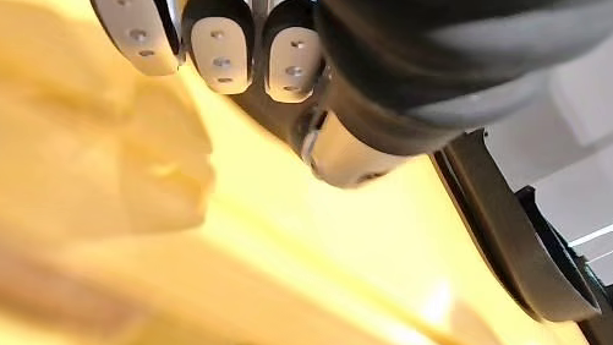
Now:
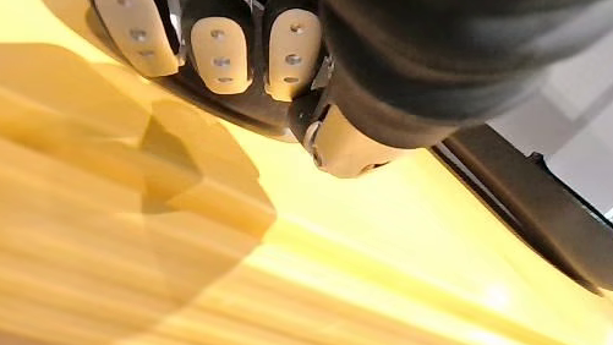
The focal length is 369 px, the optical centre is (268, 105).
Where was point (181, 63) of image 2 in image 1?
on the gripper
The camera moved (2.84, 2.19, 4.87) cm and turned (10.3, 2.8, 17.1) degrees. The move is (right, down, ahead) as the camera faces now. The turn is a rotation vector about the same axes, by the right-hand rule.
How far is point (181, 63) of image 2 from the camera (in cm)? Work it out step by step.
In image 1: it moves with the camera, so can't triangulate
Depth ≈ 12.9 cm
